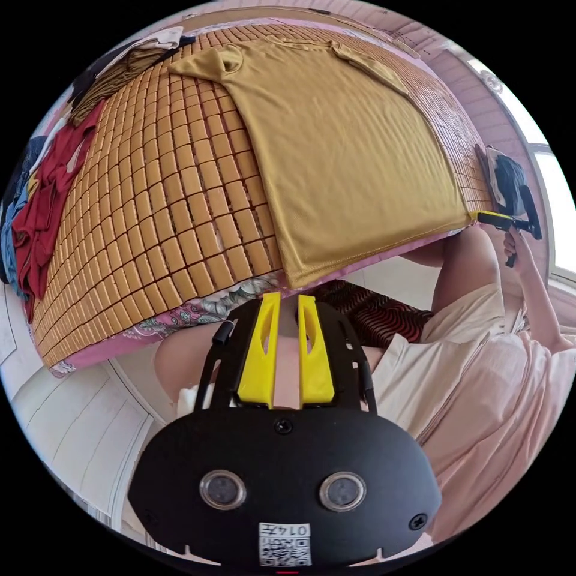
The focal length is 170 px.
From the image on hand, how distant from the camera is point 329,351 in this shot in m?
0.079

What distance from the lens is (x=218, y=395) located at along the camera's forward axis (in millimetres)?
58

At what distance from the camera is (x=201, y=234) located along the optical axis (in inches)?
6.57

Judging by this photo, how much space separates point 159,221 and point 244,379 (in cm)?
19.9

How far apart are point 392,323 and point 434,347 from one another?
122 millimetres

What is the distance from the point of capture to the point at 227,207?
0.551 feet

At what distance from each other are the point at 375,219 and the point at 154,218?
285mm

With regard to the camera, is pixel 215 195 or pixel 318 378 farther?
pixel 215 195

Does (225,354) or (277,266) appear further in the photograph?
(277,266)

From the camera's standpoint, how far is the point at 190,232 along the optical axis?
6.40 inches

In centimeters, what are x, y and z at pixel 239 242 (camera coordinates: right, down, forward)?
(-5.7, -5.8, 17.8)

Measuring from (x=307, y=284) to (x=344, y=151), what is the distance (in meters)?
0.194

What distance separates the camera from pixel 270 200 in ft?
0.566

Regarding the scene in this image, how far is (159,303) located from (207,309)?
0.062 m

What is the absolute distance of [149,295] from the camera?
16.5 cm

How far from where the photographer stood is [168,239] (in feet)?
0.522

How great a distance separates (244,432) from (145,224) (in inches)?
9.01

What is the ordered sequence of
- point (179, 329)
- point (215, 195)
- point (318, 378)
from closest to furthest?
point (318, 378) → point (215, 195) → point (179, 329)

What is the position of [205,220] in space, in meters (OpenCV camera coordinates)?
(-0.095, -0.082, 0.165)

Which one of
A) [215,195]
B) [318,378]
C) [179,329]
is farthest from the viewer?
[179,329]

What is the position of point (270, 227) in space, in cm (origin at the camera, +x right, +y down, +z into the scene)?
(-2.3, -7.6, 18.3)

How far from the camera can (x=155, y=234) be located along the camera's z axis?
6.03 inches

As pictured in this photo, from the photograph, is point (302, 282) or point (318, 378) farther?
point (302, 282)
